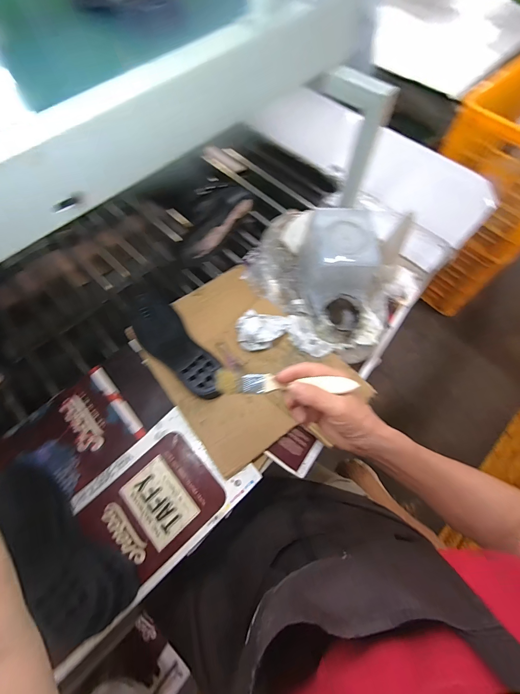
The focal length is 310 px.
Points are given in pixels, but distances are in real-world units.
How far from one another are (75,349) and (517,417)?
4.935 feet

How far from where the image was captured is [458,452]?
115.5 cm

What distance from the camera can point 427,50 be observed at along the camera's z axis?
146.4 cm

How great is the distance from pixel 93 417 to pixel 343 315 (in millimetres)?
458

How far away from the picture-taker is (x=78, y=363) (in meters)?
0.608

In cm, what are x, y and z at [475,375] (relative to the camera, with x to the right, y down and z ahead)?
(89.3, 11.7, 128.5)

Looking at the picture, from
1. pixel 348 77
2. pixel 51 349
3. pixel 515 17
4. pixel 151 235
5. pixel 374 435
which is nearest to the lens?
pixel 374 435

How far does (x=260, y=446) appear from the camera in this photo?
47.9 centimetres

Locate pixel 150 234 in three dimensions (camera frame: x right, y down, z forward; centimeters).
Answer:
(-36.2, -37.1, 102.7)

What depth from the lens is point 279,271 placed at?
606 millimetres

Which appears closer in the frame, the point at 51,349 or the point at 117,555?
the point at 117,555

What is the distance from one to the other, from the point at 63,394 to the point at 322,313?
46.1cm

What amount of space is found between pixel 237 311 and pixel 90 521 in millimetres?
400

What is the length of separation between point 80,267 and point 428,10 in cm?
185.0

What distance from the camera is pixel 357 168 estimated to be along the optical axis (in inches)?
23.34

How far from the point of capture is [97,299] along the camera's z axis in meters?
0.984

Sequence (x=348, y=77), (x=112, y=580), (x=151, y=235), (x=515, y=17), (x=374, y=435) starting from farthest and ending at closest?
(x=515, y=17), (x=151, y=235), (x=348, y=77), (x=112, y=580), (x=374, y=435)

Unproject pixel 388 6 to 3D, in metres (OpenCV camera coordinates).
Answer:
(0.590, -1.554, 1.420)

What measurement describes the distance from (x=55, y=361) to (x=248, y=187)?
1.979 feet

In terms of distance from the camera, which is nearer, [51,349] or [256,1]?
[256,1]

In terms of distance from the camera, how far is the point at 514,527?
1.036 feet

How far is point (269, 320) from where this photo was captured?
0.542m

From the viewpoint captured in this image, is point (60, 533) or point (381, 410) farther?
point (381, 410)
